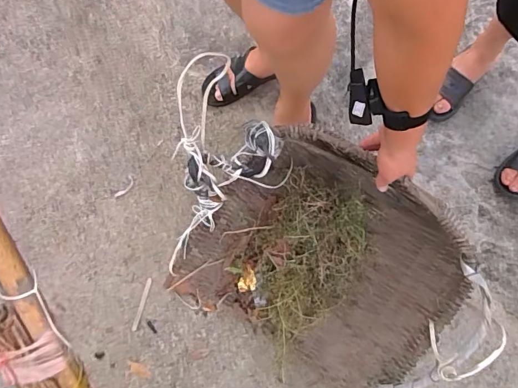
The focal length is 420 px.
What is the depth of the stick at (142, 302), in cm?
91.8
